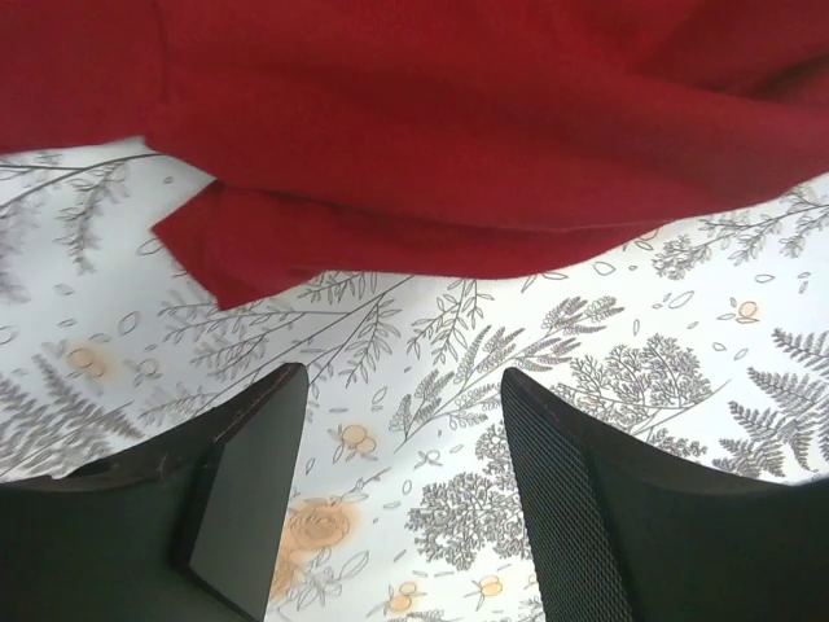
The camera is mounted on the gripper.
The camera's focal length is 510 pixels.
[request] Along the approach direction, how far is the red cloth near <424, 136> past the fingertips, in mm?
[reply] roughly 66 mm
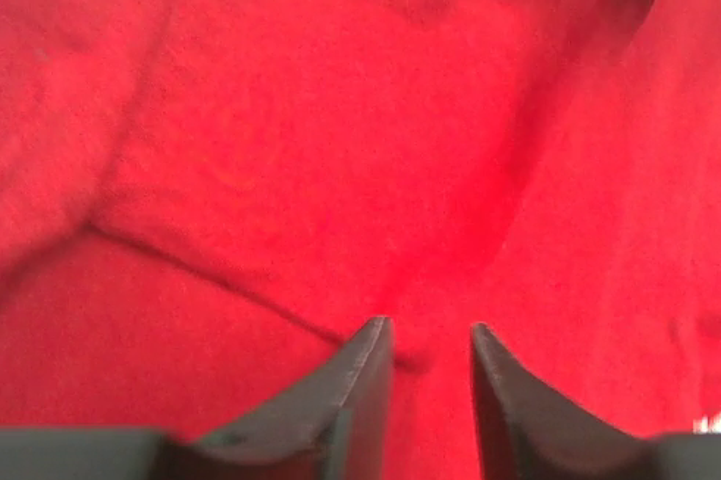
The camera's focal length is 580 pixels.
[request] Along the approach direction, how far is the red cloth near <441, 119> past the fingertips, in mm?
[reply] roughly 87 mm
